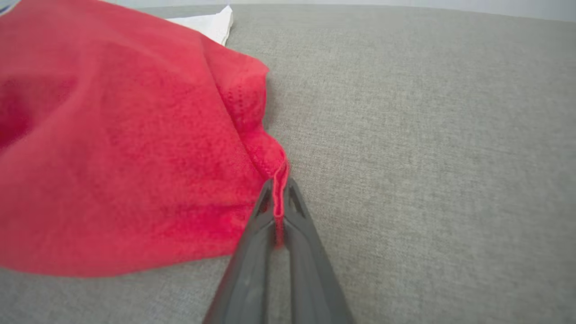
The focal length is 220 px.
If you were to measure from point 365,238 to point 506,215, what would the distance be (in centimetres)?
6.5

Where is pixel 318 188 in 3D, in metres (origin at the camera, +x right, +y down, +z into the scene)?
(0.015, 0.005, 0.111)

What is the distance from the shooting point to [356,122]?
0.132 metres

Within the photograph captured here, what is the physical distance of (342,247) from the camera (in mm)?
96

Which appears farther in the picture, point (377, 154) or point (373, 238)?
point (377, 154)

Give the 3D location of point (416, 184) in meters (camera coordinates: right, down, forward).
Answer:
(0.063, 0.003, 0.107)

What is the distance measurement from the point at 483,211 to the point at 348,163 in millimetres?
64

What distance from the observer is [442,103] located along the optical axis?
13.4 centimetres

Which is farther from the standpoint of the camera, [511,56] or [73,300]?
[511,56]

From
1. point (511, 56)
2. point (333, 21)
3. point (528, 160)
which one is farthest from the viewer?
point (333, 21)

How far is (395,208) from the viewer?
10.2cm

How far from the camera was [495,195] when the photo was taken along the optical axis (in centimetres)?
10.0

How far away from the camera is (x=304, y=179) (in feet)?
0.375

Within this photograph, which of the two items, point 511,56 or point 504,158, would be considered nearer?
point 504,158

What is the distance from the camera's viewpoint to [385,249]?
93mm

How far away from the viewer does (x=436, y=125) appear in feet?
0.408

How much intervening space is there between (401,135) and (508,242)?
0.069m

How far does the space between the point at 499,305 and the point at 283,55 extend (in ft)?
0.671

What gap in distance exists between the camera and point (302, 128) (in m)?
0.134

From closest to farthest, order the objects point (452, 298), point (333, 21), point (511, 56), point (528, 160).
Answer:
point (452, 298)
point (528, 160)
point (511, 56)
point (333, 21)

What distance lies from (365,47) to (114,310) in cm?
23.6

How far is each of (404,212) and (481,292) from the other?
0.041 metres

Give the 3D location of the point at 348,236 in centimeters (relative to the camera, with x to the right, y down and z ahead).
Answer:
(2.7, 2.6, 9.8)
